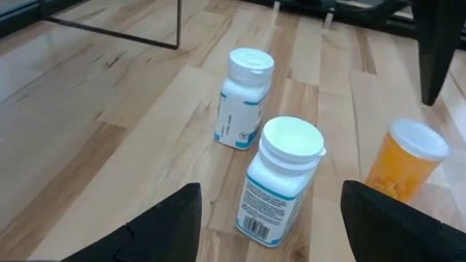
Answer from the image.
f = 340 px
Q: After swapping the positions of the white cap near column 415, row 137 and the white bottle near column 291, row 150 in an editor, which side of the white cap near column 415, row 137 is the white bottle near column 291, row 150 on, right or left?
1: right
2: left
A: 1
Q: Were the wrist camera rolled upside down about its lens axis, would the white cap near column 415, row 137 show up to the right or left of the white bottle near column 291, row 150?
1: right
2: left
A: 2
